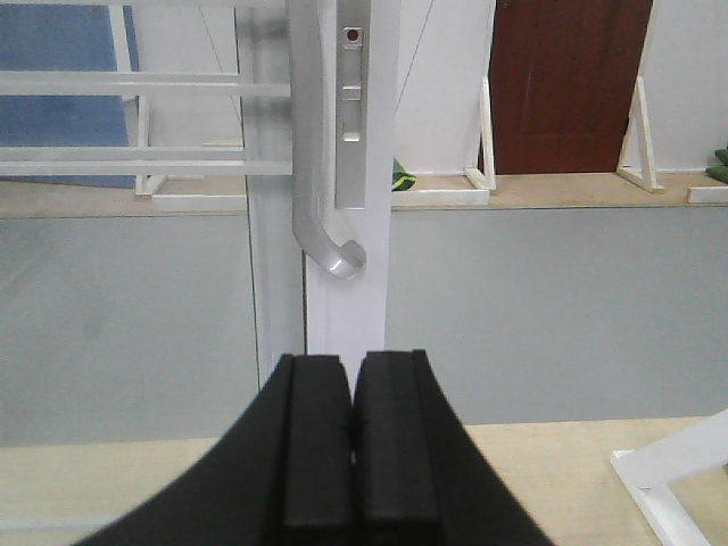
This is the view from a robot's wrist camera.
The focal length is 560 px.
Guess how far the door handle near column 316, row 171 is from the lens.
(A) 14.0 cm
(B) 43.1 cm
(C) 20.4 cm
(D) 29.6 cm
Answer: B
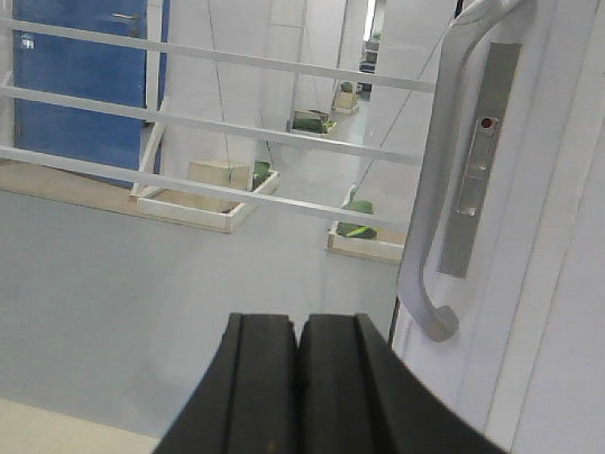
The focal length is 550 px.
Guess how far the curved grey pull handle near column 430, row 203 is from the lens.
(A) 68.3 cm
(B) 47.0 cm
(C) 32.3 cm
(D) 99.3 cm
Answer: B
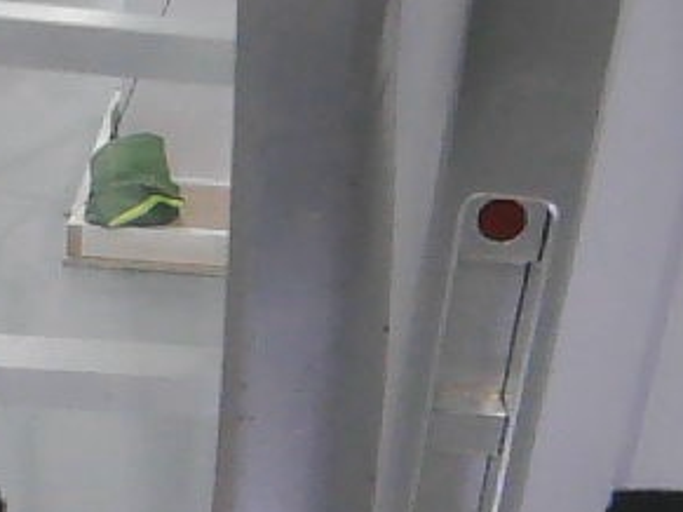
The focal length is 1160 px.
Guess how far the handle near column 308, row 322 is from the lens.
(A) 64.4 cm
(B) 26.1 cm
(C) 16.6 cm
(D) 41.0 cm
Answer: C
